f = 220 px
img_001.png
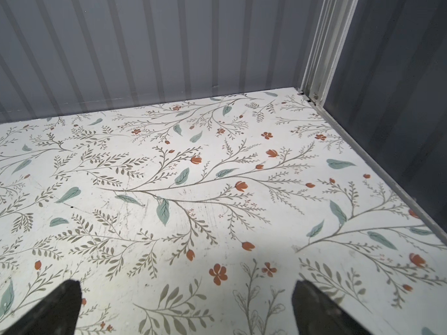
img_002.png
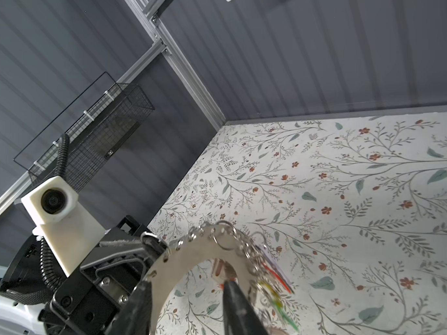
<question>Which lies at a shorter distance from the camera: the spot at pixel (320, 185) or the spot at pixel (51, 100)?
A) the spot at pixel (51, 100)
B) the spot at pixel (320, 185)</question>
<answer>B</answer>
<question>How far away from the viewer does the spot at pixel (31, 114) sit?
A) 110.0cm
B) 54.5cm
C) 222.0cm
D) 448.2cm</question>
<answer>B</answer>
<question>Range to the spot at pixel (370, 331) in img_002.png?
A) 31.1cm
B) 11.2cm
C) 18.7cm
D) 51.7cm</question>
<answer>A</answer>
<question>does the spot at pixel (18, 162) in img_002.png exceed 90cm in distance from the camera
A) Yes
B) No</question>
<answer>B</answer>
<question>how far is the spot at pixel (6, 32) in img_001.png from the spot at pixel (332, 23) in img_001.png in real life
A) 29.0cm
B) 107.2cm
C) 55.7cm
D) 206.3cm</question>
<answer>C</answer>
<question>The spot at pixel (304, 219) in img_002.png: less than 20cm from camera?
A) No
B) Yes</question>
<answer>A</answer>
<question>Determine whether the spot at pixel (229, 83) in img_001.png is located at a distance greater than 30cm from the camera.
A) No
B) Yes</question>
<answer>B</answer>
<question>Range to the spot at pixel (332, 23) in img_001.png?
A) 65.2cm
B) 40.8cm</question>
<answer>B</answer>
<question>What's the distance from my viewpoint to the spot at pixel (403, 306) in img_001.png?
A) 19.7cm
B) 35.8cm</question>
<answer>A</answer>
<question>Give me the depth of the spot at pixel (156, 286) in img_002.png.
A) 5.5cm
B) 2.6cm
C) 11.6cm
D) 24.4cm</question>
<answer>C</answer>
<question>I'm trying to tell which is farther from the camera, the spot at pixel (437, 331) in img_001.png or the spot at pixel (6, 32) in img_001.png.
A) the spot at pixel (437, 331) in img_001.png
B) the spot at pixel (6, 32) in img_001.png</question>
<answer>B</answer>
